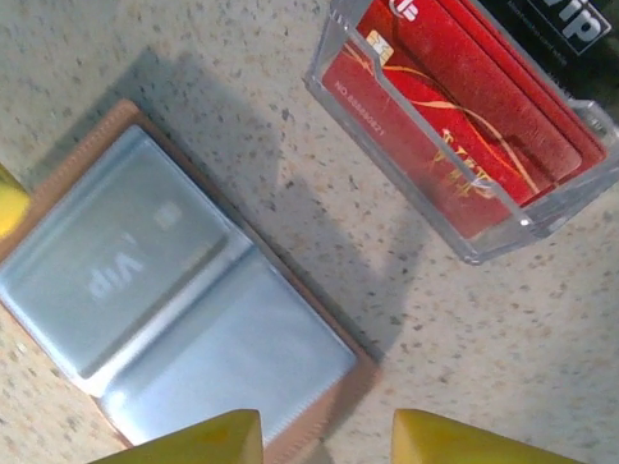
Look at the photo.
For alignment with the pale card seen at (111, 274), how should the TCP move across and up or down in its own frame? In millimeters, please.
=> 87 to the left and 28 down
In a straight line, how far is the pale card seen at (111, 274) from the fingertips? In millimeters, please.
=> 145
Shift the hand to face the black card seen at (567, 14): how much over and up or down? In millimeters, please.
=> 75 to the right and 69 up
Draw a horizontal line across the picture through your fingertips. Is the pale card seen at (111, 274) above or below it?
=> above
